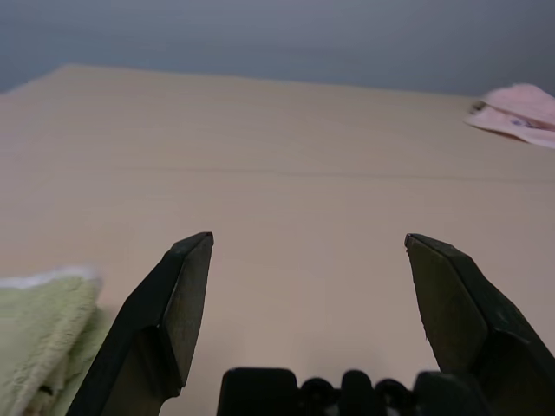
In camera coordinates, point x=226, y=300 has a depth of 226mm.
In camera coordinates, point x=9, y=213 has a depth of 280mm.
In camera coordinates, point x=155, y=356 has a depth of 76mm.
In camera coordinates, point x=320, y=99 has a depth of 777mm.
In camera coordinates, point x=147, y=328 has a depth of 72mm.
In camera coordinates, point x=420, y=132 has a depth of 628mm.
